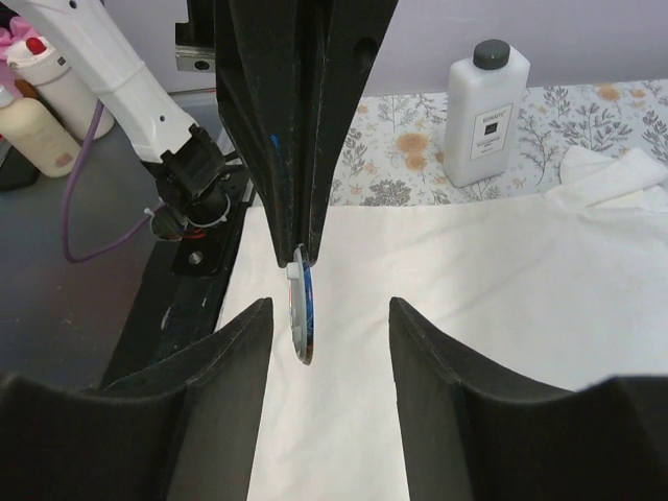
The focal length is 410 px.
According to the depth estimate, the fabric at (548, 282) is 17.9 in from the camera.
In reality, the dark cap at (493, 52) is 1.3 in wide.
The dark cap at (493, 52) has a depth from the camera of 16.3 in.
